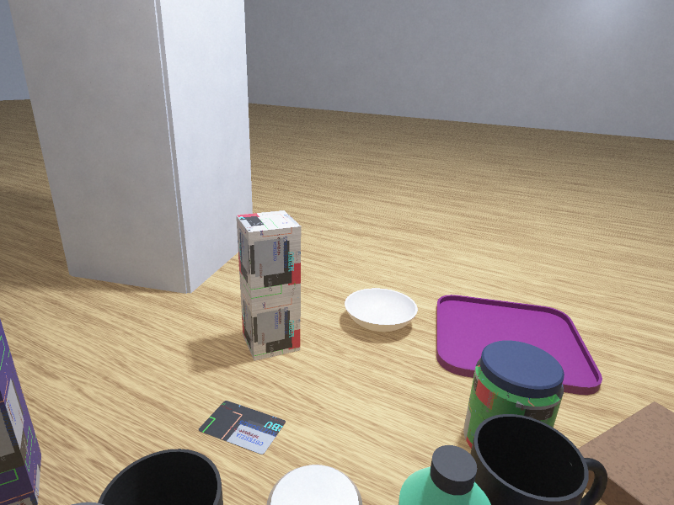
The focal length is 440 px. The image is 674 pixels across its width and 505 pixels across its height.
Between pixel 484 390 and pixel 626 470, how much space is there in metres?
0.154

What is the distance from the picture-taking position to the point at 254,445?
0.482m

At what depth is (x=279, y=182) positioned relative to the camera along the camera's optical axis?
1573 mm

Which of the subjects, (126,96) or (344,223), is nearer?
(126,96)

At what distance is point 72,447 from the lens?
18.59 inches

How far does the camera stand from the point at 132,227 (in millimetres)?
766

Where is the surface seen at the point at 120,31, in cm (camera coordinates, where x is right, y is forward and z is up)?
(-31.7, 64.0, 32.3)

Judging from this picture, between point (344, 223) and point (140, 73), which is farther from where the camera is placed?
point (344, 223)

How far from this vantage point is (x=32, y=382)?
56.3 cm

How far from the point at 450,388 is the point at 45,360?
21.81 inches

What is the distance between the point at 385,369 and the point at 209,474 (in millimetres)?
310

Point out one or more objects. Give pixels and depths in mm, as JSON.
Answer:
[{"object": "mug", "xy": [532, 465], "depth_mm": 410}, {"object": "card", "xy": [243, 427], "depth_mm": 506}, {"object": "jar", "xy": [514, 385], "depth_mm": 425}, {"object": "box", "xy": [270, 283], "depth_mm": 584}]

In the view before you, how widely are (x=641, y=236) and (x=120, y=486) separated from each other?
1.306 meters

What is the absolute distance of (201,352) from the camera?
2.084 ft

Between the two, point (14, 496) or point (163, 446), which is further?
point (163, 446)

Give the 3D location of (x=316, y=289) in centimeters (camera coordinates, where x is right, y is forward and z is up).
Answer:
(-3.9, 82.8, -6.9)

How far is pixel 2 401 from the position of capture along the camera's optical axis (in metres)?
0.361

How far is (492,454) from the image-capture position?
417 millimetres
